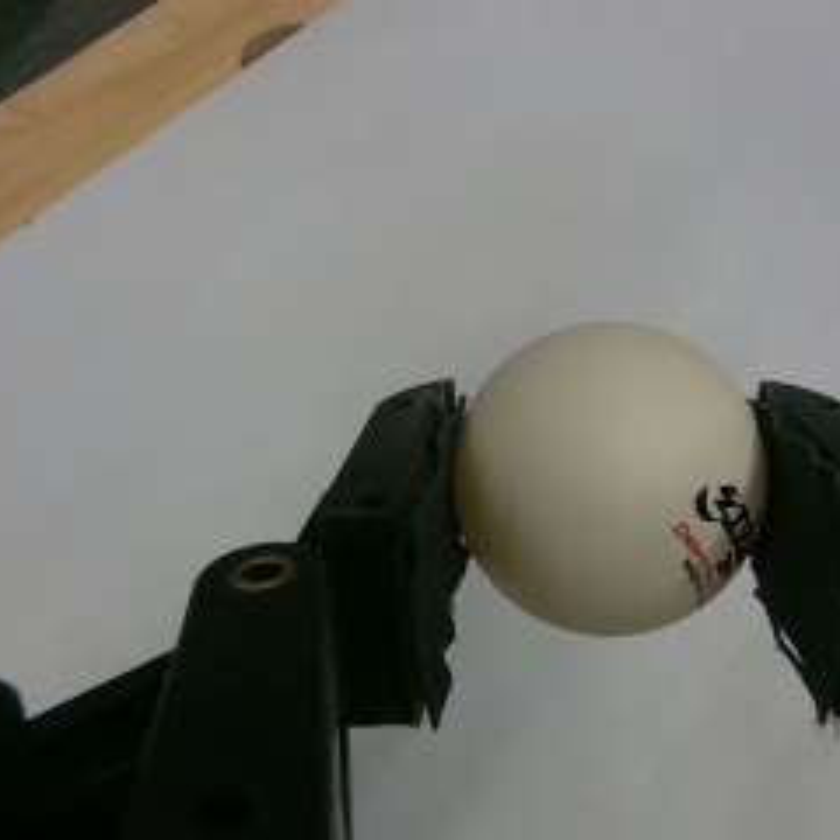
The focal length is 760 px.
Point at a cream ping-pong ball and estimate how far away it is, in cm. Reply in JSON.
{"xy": [600, 512], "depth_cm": 8.1}
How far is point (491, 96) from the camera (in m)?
0.34
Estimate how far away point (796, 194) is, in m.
0.32
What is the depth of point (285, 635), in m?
0.06
